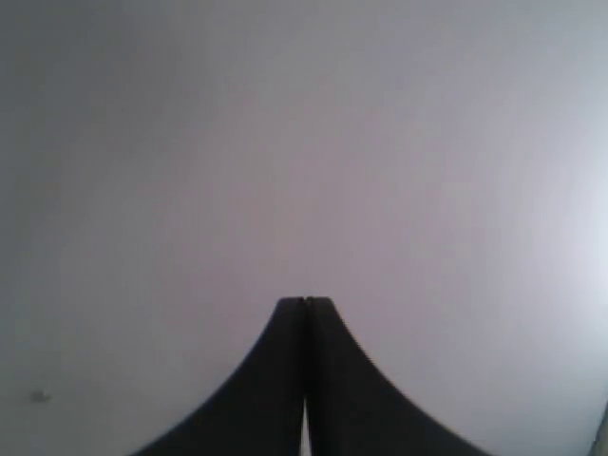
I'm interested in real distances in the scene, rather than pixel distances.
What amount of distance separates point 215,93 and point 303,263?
10.41 inches

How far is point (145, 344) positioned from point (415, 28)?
556 millimetres

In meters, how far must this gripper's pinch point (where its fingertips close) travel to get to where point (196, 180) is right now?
0.506

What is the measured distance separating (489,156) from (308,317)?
0.663 m

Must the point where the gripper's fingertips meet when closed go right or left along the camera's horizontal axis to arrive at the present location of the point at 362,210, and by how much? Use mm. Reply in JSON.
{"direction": "right", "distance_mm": 85}

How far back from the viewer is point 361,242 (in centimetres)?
68.3

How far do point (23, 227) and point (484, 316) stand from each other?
0.681m

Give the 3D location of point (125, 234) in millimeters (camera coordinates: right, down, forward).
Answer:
(-224, 35, 598)

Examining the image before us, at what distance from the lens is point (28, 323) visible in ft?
1.901

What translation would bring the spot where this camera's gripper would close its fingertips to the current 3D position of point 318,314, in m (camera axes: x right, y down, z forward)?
(0.002, -0.008, -0.015)

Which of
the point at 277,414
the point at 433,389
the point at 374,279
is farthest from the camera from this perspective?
the point at 433,389

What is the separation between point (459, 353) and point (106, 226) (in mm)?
587

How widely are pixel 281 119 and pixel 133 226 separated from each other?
0.769ft

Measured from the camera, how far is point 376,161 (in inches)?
25.87

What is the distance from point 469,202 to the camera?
709 millimetres

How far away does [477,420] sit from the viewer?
32.90 inches

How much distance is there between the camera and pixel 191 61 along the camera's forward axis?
1.849 ft

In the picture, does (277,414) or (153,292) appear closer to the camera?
(277,414)

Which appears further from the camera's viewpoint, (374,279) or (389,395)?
(374,279)

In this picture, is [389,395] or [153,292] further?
[153,292]

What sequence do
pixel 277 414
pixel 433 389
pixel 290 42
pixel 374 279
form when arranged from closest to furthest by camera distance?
1. pixel 277 414
2. pixel 290 42
3. pixel 374 279
4. pixel 433 389

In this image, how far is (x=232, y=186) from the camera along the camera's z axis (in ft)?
2.017

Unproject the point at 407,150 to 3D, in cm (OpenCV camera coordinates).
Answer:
(14.9, -8.0, 66.4)

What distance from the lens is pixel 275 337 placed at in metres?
0.094

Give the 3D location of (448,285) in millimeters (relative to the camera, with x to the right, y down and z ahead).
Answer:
(231, 124, 741)

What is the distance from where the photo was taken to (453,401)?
81.7 centimetres

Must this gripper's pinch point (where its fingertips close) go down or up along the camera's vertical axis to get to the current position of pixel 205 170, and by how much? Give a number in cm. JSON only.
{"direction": "up", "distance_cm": 7.9}
